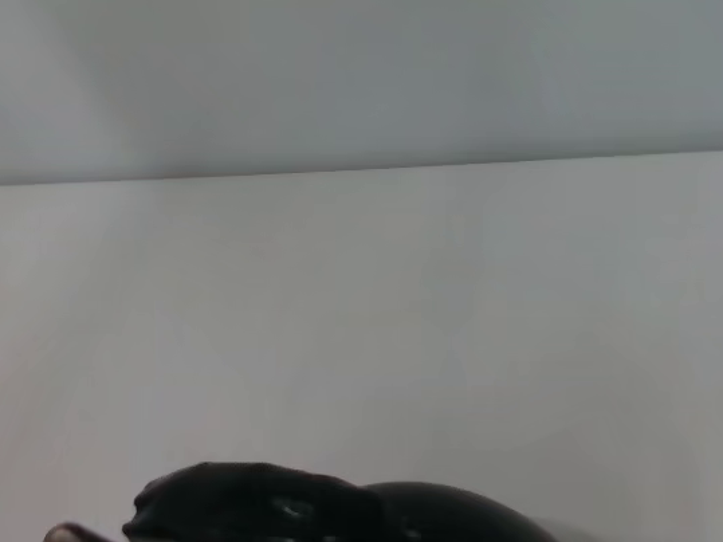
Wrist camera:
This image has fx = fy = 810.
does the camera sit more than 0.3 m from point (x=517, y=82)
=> Yep
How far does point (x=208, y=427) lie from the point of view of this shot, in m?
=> 0.401 m
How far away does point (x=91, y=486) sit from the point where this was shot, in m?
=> 0.403 m
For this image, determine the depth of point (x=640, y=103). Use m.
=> 0.418 m
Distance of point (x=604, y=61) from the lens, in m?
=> 0.405 m
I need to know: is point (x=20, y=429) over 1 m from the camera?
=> Nope
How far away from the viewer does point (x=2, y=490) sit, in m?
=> 0.423 m
